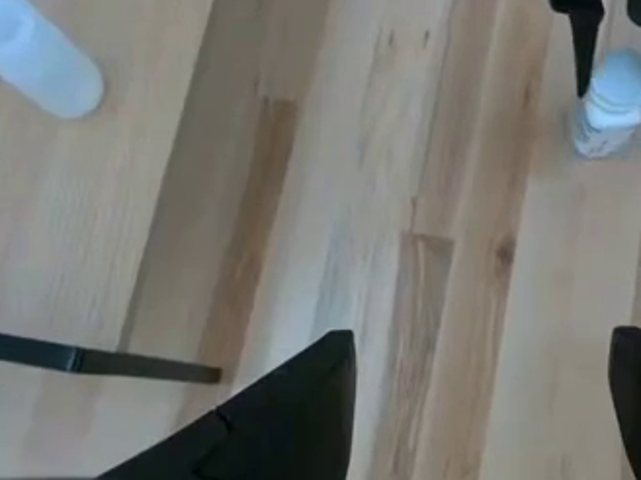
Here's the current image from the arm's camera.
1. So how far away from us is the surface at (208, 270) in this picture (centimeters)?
That's 47.2 centimeters.
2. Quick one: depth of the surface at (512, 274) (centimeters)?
Around 43.6 centimeters.
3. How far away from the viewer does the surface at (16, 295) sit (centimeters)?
Roughly 32.5 centimeters from the viewpoint.
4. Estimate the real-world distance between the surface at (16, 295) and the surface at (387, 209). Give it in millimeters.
approx 240 millimeters
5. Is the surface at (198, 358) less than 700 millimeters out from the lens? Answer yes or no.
yes
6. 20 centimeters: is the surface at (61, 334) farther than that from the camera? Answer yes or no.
yes
